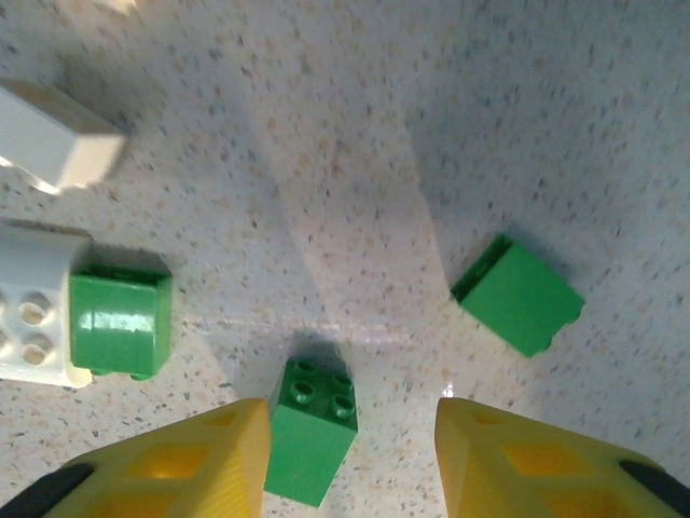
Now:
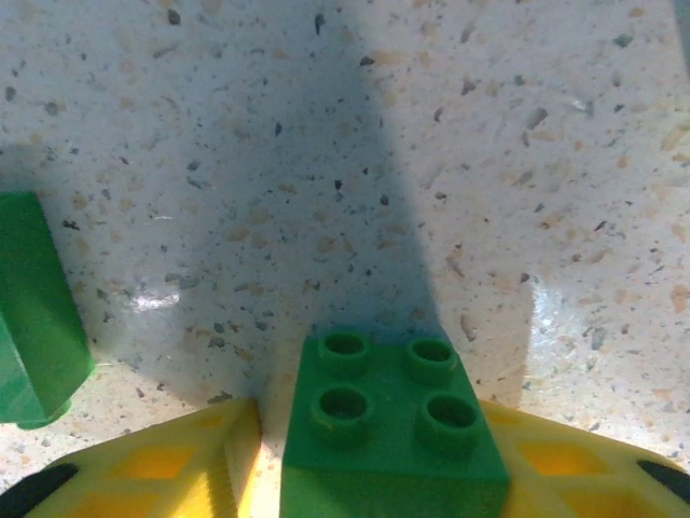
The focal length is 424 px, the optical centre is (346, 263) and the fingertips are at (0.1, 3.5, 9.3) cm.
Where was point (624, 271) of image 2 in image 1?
[421, 357]
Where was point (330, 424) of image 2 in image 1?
[297, 395]
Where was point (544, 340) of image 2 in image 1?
[385, 383]
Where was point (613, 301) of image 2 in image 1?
[416, 370]
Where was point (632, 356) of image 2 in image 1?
[424, 398]
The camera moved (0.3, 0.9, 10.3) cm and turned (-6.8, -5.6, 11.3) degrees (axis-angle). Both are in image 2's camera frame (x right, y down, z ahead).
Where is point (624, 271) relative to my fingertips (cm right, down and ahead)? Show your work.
Match in image 1: (421, 357)
Lens distortion: small
Without the rotation = (421, 357) rotated by (6.8, 5.6, -11.3) degrees = (475, 287)
Disparity in x = 475 − 624 = -149 px
Pixels from centre = 475 − 346 = 129 px
Depth = (focal length × move right − pixels from centre × move ahead) / disparity = (424 × 0.3 − 129 × 10.3) / (-149) = (127.2 − 1328.7) / (-149) = -1201.5 / (-149) = 8.1 cm
Right of the camera = (x − centre x) × depth / focal length = (624 − 346) × 8.1 / 424 = 5.3 cm
Down from the camera = (y − centre y) × depth / focal length = (271 − 263) × 8.1 / 424 = 0.2 cm
From the fingertips = (right, down, depth) − fingertips = (5.3, 0.2, 8.1) − (0.1, 3.5, 9.3) = (5.2, -3.3, -1.2) cm
Between the fingers? no
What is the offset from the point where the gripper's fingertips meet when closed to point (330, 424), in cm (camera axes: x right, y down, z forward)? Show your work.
Match in image 1: (297, 395)
Lens distortion: small
Without the rotation = (297, 395) rotated by (6.8, 5.6, -11.3) degrees = (360, 344)
Disparity in y = 344 − 424 = -80 px
Pixels from centre = 344 − 263 = 81 px
Depth = (focal length × move down − pixels from centre × move ahead) / disparity = (424 × 0.9 − 81 × 10.3) / (-80) = (381.6 − 834.3) / (-80) = -452.7 / (-80) = 5.7 cm
Right of the camera = (x − centre x) × depth / focal length = (330 − 346) × 5.7 / 424 = -0.2 cm
Down from the camera = (y − centre y) × depth / focal length = (424 − 263) × 5.7 / 424 = 2.2 cm
From the fingertips = (right, down, depth) − fingertips = (-0.2, 2.2, 5.7) − (0.1, 3.5, 9.3) = (-0.3, -1.3, -3.6) cm
Between the fingers? no
